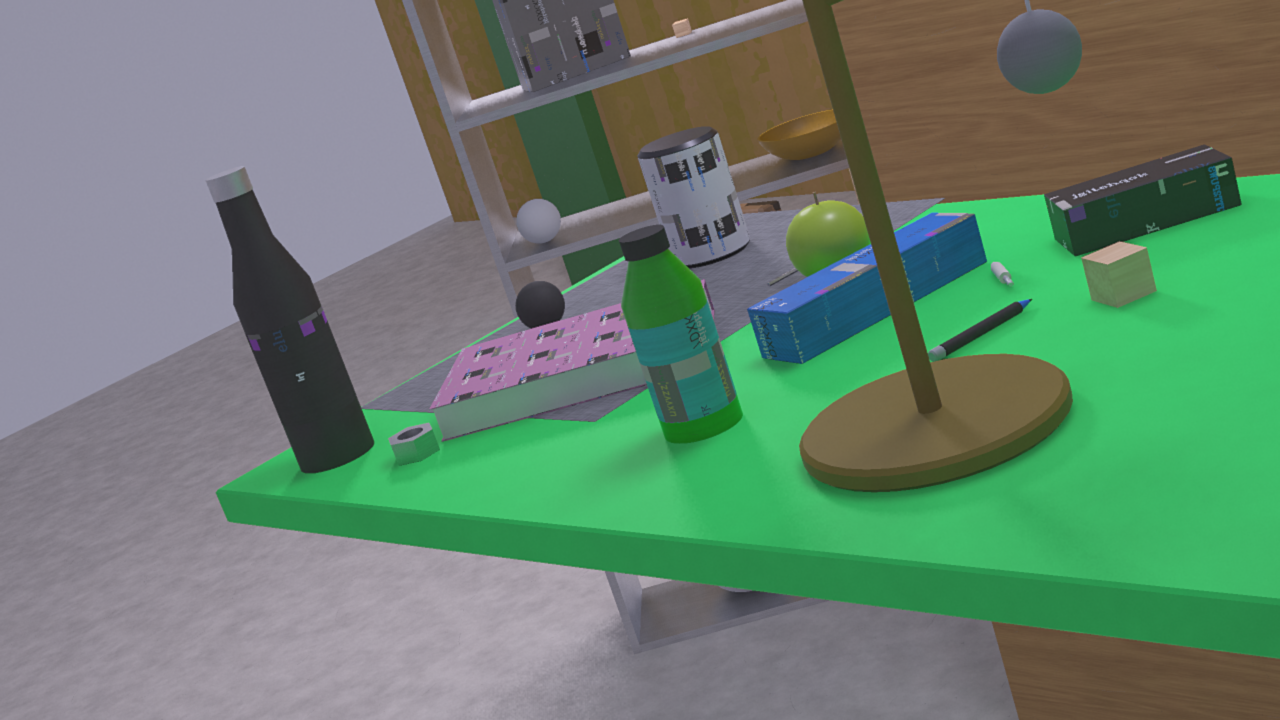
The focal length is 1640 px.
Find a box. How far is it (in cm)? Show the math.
Position in the image: (1143, 199)
Edges: (1052, 227), (1234, 171)
Span in pixels = √((1234 − 1052)² + (227 − 171)²) = 190 px
Physical span ≈ 12.8 cm
Distance from the camera = focal length × physical span / span in pixels = 1640 × 12.8 / 190 = 110.5 cm
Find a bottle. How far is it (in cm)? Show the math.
Position in the image: (676, 341)
Edges: (640, 228), (707, 438)
Span in pixels = √((707 − 640)² + (438 − 228)²) = 220 px
Physical span ≈ 14.1 cm
Distance from the camera = focal length × physical span / span in pixels = 1640 × 14.1 / 220 = 105.1 cm
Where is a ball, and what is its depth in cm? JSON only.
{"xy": [539, 304], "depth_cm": 138.9}
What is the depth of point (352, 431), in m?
1.235
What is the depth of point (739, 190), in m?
2.389
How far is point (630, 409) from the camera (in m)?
1.146
